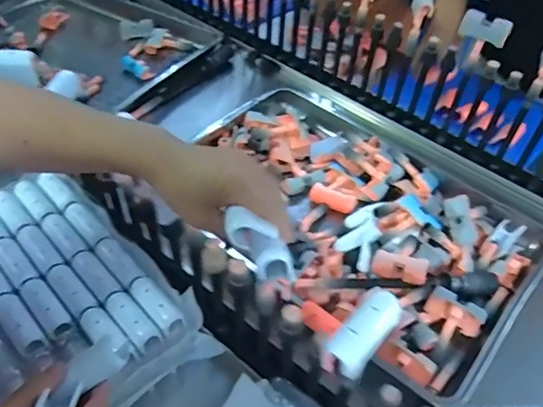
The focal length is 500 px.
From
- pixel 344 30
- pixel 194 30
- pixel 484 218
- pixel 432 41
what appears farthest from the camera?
pixel 194 30

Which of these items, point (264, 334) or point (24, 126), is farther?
point (264, 334)

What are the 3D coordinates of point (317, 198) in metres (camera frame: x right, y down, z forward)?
(0.078, -0.009, 0.843)

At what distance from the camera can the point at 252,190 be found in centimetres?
42.8

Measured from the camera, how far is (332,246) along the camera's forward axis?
29.86 inches

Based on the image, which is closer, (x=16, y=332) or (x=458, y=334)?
(x=16, y=332)

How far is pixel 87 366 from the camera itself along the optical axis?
423 mm

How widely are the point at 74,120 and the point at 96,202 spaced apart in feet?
0.918

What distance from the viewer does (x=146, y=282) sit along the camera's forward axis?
1.899ft

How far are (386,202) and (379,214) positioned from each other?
27 millimetres

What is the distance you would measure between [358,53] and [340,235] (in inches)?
16.95

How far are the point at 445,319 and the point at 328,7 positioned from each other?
0.646m

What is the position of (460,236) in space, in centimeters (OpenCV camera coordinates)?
(29.1, 5.0, 76.0)

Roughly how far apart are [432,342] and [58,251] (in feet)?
1.623

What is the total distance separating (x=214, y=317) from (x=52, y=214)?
250mm

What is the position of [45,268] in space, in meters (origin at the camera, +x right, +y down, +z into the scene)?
(-0.266, 0.076, 0.584)

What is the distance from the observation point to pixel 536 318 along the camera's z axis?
976 millimetres

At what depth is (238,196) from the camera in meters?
0.428

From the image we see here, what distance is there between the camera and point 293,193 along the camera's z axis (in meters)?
0.857

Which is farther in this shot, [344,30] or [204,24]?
[204,24]

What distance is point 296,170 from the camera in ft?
2.873

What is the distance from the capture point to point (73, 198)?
0.671 m

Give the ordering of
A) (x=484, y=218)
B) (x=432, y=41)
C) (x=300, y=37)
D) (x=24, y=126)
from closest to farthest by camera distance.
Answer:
(x=24, y=126), (x=484, y=218), (x=432, y=41), (x=300, y=37)
